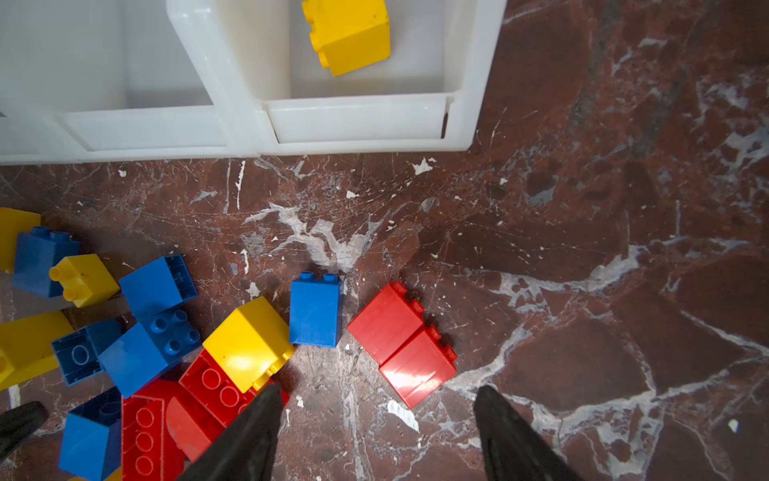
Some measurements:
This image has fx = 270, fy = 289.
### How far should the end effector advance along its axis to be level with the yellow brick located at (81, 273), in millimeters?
Around 96 millimeters

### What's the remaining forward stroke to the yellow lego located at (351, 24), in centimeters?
Around 11.1 centimeters

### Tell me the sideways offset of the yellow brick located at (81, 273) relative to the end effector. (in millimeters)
209 millimeters left

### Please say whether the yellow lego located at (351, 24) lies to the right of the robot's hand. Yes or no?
No

